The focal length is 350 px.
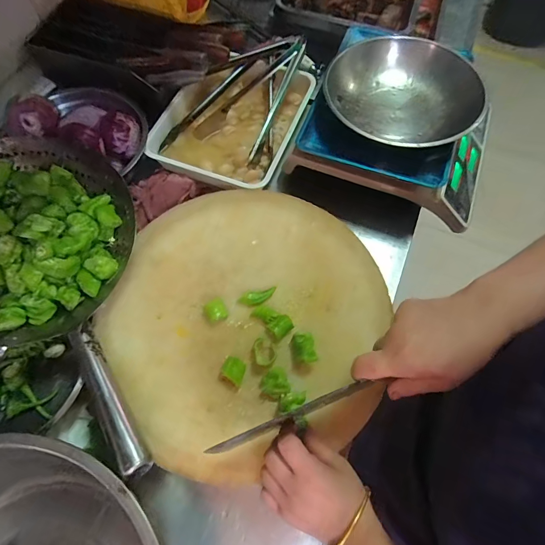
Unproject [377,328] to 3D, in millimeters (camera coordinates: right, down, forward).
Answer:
(150, 80, 496)

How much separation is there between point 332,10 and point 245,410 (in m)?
0.785

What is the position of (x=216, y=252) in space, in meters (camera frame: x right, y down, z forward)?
(-0.088, -0.031, 0.538)

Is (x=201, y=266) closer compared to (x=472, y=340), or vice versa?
(x=472, y=340)

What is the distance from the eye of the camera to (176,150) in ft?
2.098

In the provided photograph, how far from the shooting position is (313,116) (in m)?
0.568

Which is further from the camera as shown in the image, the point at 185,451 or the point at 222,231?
the point at 222,231

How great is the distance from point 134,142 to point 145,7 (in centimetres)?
30.8

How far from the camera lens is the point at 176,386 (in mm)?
454

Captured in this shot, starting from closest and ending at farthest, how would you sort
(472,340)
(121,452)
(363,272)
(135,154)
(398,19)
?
1. (472,340)
2. (121,452)
3. (363,272)
4. (135,154)
5. (398,19)

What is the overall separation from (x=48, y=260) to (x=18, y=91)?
1.372 ft

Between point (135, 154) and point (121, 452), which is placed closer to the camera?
point (121, 452)

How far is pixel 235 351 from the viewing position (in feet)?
1.580

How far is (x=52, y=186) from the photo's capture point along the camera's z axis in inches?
19.86

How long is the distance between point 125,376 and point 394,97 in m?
0.626

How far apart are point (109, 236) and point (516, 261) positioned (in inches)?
19.89

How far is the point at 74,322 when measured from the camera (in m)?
0.458

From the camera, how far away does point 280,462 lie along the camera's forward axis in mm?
364

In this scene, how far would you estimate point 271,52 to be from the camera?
693 millimetres

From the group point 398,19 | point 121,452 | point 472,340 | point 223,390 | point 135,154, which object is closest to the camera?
point 472,340

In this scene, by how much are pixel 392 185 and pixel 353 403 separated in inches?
13.51

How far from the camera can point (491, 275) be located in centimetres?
32.3

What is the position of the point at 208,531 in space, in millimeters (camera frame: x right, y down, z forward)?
(-80, 324, 433)
